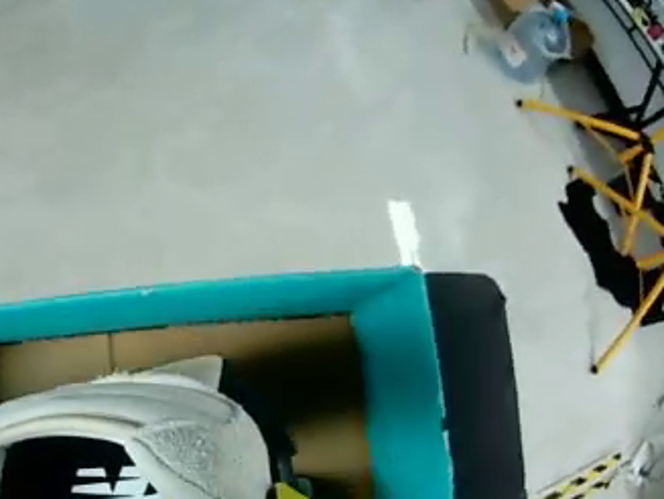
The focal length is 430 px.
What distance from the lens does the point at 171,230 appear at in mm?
1217

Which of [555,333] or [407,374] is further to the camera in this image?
[555,333]

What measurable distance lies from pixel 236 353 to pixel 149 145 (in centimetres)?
110.4

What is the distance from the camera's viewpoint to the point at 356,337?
450mm

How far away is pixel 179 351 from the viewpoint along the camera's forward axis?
1.294ft

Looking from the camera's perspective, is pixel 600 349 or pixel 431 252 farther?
pixel 600 349

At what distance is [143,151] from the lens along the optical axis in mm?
1277

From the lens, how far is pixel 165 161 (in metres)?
1.287

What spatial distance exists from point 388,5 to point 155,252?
1.704m

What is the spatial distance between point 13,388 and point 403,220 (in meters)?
1.311

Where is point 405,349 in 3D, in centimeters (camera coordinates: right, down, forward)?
(6.3, 8.2, 35.4)

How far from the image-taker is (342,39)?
68.16 inches

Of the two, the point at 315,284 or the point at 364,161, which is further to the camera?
the point at 364,161

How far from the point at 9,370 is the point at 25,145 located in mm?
1195

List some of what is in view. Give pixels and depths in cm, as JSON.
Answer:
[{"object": "open teal cardboard shoebox", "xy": [403, 406], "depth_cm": 35.5}]

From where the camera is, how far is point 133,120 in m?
1.304

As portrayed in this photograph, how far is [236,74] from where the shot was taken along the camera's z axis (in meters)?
1.493

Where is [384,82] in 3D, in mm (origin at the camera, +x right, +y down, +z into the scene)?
(239, -703, 1704)
